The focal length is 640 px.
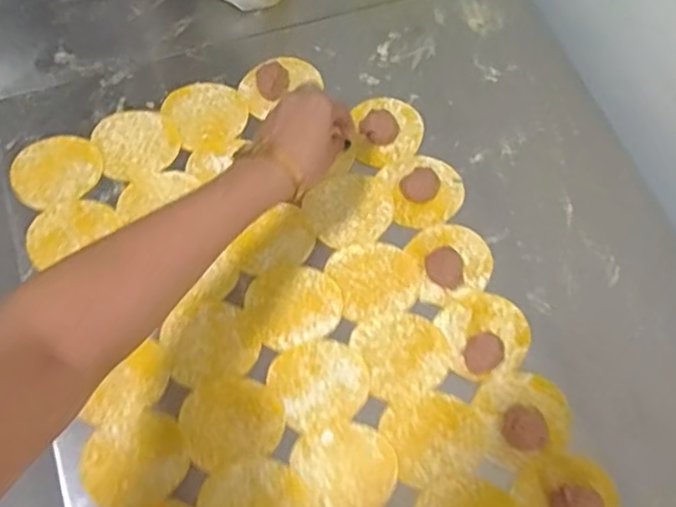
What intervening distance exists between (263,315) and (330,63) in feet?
0.989

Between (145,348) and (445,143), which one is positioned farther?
(445,143)

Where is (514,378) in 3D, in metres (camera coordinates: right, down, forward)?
(0.155, 0.111, 0.564)

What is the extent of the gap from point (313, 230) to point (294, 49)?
0.739ft

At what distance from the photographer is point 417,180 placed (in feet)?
2.104

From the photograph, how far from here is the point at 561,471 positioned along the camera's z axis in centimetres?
52.8

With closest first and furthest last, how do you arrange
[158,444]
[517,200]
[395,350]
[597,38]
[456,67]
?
[158,444], [395,350], [517,200], [456,67], [597,38]

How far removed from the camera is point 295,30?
735 mm

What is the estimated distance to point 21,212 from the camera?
1.994 feet

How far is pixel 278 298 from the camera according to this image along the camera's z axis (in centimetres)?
58.5

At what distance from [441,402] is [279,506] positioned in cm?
16.3

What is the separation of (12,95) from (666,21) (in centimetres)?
76.0

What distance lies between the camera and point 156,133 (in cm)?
65.2

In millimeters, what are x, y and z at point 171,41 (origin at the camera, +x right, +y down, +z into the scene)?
(-182, -230, 711)

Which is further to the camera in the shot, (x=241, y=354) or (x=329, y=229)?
(x=329, y=229)

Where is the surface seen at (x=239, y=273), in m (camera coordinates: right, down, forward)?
(-0.092, 0.020, 0.590)

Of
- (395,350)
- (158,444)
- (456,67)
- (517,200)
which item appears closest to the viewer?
(158,444)

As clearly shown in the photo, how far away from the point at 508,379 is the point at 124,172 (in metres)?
0.413

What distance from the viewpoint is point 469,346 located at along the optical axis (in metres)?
0.564

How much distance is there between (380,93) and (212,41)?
0.195 meters

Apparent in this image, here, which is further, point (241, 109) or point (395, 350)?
point (241, 109)

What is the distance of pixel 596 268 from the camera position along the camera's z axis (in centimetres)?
61.8

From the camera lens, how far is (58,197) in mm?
610
